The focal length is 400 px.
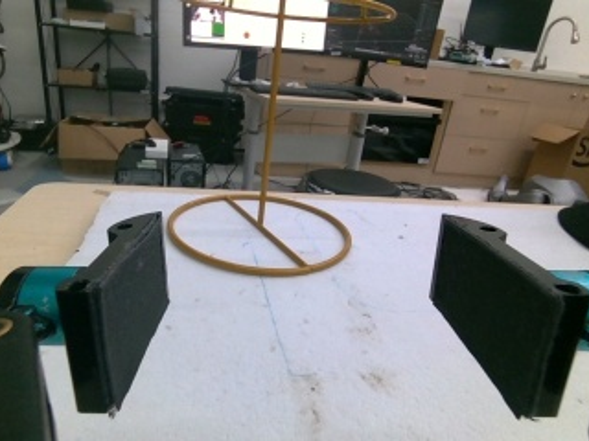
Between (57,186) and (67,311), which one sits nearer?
(67,311)

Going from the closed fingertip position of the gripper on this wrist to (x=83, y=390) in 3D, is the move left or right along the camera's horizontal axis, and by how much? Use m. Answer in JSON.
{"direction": "left", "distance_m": 0.038}

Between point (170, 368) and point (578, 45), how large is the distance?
405.7cm

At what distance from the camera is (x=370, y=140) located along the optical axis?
288.4 cm

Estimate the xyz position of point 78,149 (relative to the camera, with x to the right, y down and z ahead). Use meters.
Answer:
(-1.293, -0.424, 2.282)

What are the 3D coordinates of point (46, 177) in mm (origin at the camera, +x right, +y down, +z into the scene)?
(-1454, -255, 2226)

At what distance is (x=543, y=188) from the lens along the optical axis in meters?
2.529

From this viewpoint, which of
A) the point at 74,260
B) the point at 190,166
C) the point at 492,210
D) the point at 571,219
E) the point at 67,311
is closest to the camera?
the point at 67,311

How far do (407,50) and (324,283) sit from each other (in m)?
1.794

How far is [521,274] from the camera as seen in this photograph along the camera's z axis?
79 millimetres

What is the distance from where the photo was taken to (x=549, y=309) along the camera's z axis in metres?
0.072

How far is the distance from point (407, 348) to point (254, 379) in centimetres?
9.3

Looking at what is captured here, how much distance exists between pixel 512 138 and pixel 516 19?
853 millimetres

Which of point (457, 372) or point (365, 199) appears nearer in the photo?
point (457, 372)

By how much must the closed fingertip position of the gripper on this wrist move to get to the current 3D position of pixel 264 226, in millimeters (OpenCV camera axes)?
(-28, -2, 246)

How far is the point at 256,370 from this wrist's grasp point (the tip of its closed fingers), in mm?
111

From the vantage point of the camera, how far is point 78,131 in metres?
2.248

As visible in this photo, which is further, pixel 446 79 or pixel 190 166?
pixel 446 79

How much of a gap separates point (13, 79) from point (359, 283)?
3224 mm

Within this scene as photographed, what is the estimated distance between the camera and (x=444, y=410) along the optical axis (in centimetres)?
19.4

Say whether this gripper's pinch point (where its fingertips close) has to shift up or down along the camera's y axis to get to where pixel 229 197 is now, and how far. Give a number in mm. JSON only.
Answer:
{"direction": "up", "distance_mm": 32}

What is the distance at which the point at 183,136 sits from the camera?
261.6 cm

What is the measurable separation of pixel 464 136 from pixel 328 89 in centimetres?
150.3

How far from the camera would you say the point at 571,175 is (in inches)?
108.97

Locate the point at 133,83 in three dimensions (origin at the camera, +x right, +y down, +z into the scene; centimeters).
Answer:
(-110.7, -94.3, 265.6)

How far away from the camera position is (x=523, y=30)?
2999 mm

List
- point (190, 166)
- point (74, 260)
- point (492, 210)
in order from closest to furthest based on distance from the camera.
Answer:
point (74, 260), point (492, 210), point (190, 166)
